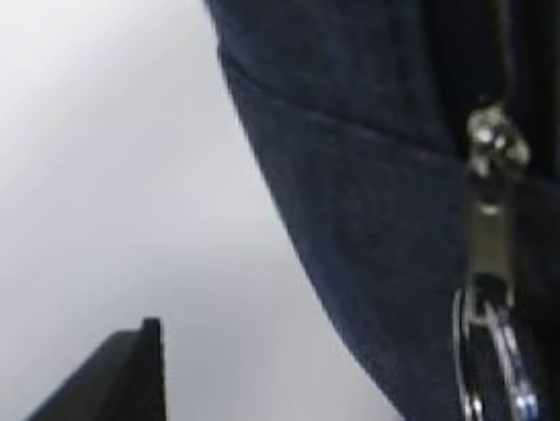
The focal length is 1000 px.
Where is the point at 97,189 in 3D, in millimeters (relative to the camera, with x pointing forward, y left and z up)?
(261, 46, 5)

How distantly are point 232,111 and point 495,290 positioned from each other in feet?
0.558

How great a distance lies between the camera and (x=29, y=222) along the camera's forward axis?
0.259 metres

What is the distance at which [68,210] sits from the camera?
10.19 inches

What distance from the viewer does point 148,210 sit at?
0.817ft

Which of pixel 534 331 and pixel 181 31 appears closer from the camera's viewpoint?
pixel 534 331

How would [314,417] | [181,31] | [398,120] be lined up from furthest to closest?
[181,31] → [314,417] → [398,120]

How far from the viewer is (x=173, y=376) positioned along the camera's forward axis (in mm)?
208

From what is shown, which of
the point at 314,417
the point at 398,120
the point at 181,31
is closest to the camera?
the point at 398,120

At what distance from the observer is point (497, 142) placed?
0.300ft

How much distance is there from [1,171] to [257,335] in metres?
0.107

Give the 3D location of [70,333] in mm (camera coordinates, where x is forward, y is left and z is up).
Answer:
(226, 46, -27)

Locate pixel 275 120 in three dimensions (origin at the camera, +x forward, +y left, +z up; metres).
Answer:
(0.117, 0.000, 0.011)

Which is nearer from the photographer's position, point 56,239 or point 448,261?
point 448,261

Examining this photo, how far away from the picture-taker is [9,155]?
0.933 feet

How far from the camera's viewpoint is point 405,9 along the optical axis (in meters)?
0.087

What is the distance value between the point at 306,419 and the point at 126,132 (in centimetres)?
11.4

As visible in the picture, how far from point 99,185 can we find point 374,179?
16.1cm

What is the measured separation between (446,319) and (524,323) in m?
0.019

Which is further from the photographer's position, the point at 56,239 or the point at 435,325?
the point at 56,239

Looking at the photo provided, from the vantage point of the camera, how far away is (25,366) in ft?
0.734

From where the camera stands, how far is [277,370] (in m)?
0.201

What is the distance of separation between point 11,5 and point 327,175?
0.261m
